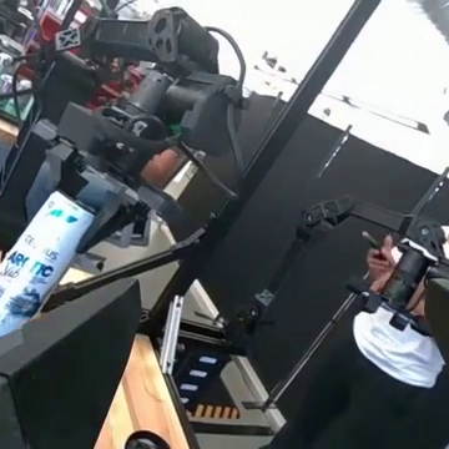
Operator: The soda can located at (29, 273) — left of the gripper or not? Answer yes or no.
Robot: yes
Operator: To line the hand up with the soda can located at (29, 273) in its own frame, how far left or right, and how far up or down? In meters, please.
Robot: The alignment correction needed for the soda can located at (29, 273) in the gripper's own frame is 0.233 metres to the left and 0.124 metres down.
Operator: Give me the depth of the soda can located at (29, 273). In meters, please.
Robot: The photo places the soda can located at (29, 273) at a depth of 0.400 metres.
